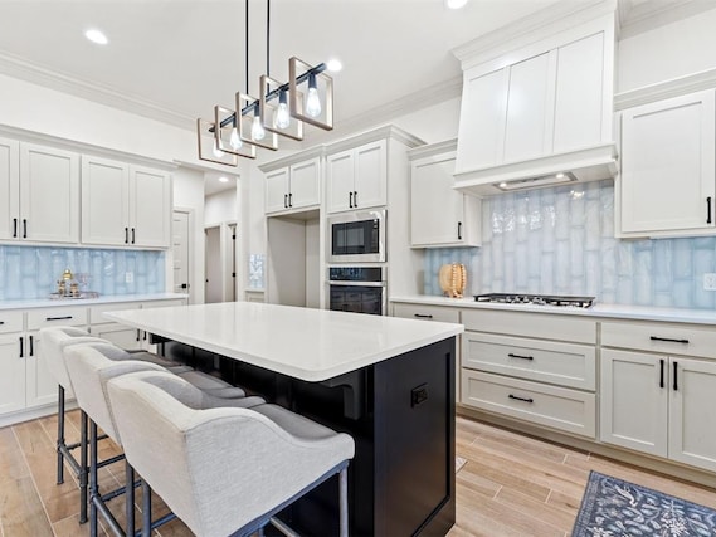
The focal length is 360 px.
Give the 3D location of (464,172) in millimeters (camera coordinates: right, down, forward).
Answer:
(857, -769, 2930)

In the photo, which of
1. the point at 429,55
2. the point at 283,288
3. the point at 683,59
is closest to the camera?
the point at 683,59

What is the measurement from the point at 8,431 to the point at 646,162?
4853mm

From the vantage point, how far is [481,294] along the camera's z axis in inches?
127

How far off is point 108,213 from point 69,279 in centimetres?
74

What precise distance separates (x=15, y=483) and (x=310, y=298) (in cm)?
323

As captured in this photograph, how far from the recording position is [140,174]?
3.79 metres

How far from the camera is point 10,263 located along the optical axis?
320 cm

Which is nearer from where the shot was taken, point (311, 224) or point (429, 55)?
point (429, 55)

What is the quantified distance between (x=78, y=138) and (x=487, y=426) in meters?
4.61

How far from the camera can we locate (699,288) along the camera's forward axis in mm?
2424

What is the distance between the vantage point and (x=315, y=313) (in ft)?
7.21

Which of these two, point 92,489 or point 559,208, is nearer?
point 92,489

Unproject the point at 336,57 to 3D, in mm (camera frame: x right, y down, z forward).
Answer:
(-189, -1842, 3157)

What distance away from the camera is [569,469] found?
2203 millimetres

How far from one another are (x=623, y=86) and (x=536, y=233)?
1211 millimetres

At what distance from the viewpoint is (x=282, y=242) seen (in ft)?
15.1

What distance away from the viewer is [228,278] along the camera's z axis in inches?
274

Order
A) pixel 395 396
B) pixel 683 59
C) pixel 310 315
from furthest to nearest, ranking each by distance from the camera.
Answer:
1. pixel 683 59
2. pixel 310 315
3. pixel 395 396

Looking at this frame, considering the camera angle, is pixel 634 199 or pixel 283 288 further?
pixel 283 288

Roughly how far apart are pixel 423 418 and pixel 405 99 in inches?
133

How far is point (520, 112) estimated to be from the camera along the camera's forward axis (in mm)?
2723

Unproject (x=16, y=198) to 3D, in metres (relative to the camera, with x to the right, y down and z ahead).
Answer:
(-2.87, -0.59, 3.01)
